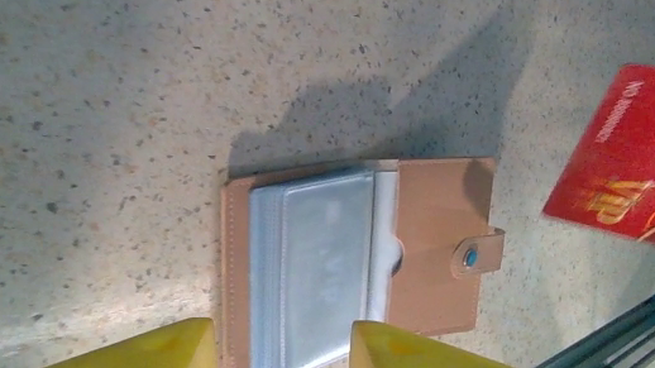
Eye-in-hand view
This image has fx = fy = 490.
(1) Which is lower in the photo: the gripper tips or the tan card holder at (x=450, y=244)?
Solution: the gripper tips
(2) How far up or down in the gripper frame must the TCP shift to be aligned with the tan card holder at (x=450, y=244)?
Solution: 9.0 cm down
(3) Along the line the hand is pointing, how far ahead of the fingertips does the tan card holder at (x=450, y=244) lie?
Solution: 15.7 cm
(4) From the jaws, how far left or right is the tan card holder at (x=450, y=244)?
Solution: 9.3 cm to the right
